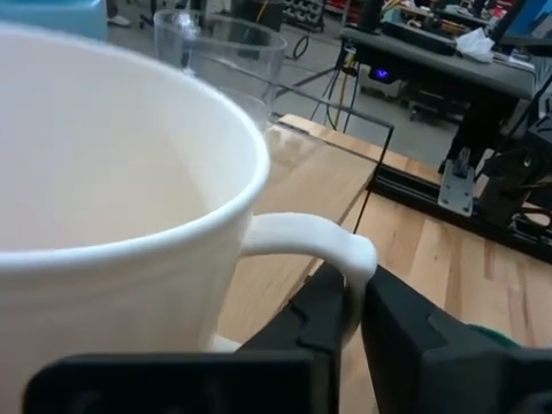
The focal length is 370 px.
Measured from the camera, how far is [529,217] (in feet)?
1.777

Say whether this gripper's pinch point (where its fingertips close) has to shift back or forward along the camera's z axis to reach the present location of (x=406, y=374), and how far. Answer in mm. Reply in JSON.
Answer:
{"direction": "back", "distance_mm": 50}

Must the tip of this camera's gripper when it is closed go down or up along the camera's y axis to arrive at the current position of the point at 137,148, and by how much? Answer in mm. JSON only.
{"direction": "up", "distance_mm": 40}

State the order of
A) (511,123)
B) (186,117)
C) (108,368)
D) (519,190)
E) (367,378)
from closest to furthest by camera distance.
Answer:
(108,368) → (186,117) → (367,378) → (519,190) → (511,123)

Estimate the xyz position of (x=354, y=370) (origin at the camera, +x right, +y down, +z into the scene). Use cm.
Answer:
(6.9, 14.3, 31.6)

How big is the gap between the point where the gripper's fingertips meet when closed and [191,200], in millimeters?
58

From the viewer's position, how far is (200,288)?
84mm

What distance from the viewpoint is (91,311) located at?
7.1 centimetres

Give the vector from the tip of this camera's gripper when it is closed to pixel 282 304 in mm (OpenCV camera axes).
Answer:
(-18, 26, 70)

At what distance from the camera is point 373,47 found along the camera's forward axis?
35.32 inches

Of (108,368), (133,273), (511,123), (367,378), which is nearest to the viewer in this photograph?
(108,368)

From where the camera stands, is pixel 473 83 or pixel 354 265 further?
pixel 473 83

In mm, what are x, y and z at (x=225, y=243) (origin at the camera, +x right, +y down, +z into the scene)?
(-11, 8, 83)

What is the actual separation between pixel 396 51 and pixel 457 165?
36.0 cm

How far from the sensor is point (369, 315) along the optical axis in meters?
0.080

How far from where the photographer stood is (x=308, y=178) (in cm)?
27.9

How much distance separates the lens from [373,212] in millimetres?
536

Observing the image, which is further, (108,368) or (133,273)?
(133,273)

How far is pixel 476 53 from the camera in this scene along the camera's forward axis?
3.057 feet

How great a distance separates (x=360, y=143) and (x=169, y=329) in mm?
692

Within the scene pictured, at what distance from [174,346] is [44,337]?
28 millimetres

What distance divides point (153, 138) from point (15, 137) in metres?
0.047

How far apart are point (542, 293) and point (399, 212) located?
213mm

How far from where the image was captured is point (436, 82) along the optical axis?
851mm

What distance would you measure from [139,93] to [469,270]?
0.454m

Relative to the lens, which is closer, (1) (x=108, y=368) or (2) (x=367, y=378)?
(1) (x=108, y=368)

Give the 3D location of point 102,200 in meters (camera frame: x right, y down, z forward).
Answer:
(-0.063, -0.002, 0.143)
